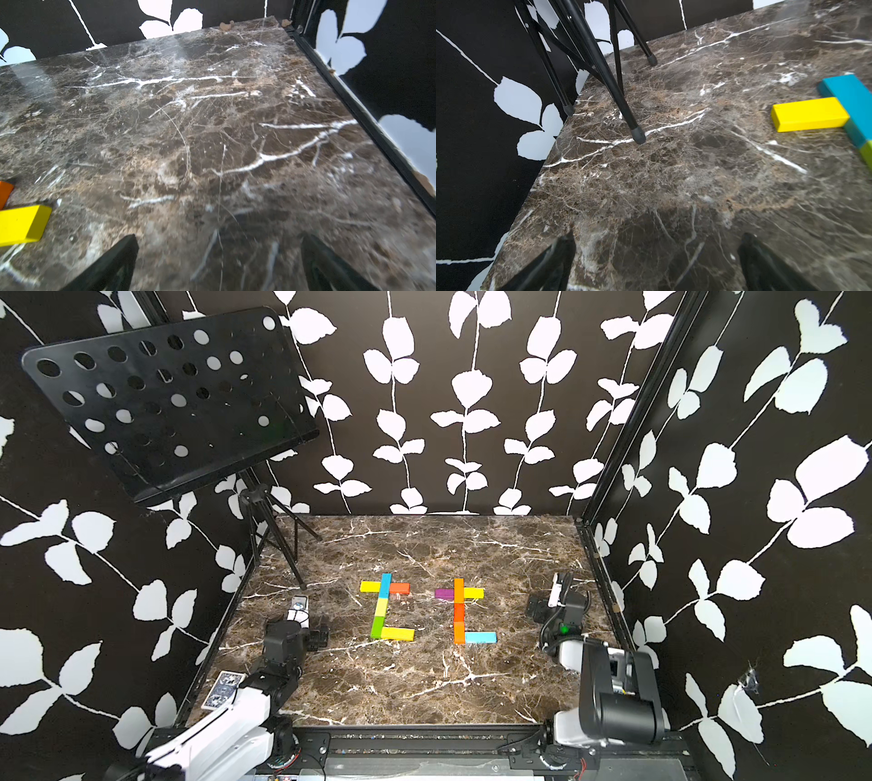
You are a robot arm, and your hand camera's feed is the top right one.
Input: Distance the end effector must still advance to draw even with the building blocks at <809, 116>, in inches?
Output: 4.5 in from the fingertips.
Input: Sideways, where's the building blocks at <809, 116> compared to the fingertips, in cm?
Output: 17.1 cm right.
